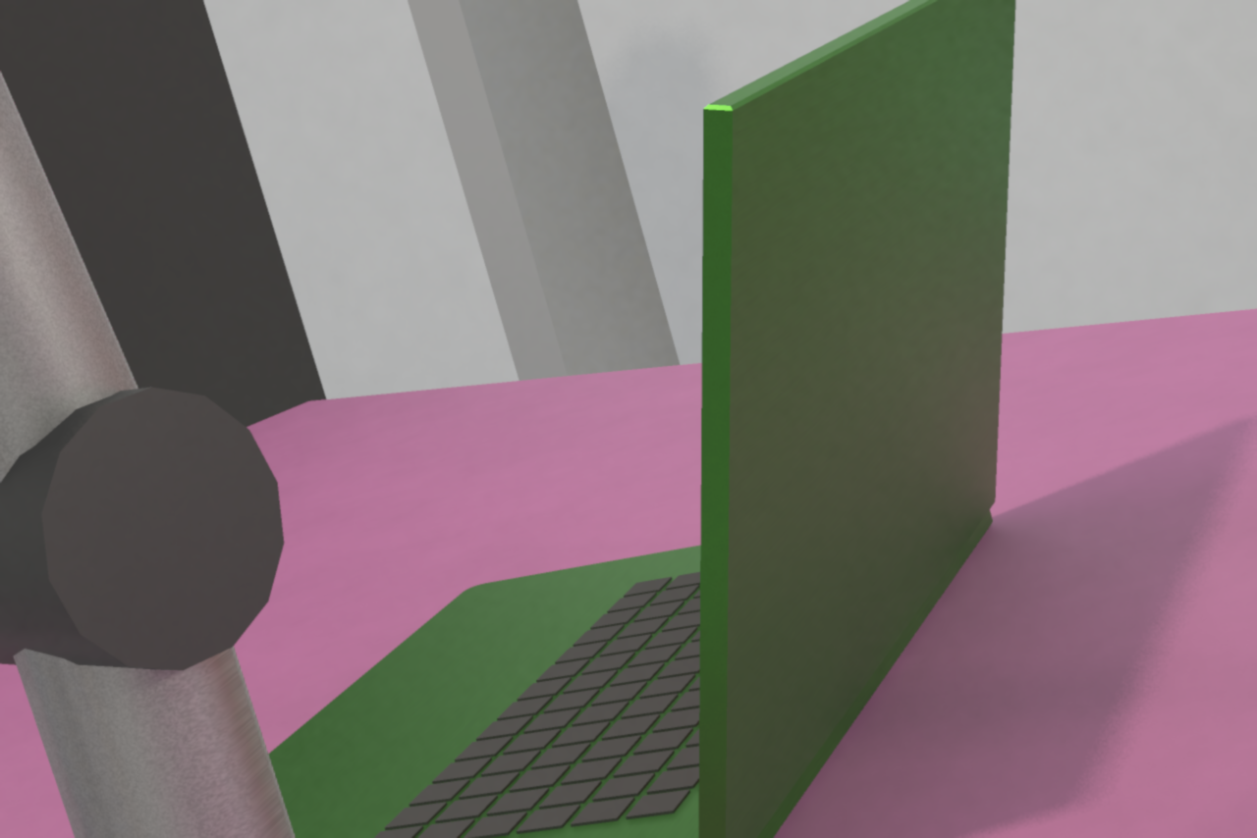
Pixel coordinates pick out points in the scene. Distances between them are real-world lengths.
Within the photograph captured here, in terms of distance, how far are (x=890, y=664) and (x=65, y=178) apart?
1.247 metres

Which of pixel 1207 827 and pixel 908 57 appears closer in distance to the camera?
pixel 1207 827

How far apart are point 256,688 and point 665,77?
8.735 feet

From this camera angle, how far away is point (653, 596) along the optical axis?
1.038m

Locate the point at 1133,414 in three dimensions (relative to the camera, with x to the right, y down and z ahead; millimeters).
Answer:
(228, -2, 1163)

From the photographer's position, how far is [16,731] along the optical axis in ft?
3.831

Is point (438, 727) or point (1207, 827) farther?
point (438, 727)

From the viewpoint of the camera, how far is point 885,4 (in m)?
3.605

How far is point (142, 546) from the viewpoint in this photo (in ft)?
2.108

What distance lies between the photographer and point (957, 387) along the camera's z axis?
37.85 inches

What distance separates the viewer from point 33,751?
112.4cm

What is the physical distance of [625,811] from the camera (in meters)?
0.798

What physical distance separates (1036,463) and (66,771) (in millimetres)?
566

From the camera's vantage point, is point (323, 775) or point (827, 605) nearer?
point (827, 605)

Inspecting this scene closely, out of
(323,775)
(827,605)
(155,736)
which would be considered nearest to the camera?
(155,736)

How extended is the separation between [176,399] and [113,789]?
0.102m

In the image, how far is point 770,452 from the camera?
73.1 cm

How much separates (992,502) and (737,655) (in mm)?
348

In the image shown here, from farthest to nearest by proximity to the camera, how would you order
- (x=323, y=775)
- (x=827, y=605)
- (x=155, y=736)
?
(x=323, y=775), (x=827, y=605), (x=155, y=736)

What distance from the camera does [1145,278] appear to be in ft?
11.857

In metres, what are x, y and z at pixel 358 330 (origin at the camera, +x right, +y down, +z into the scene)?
(-0.409, -0.135, 3.918)

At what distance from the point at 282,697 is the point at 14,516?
1.550 ft

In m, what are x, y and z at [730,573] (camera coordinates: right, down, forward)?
(0.028, 0.042, 0.704)
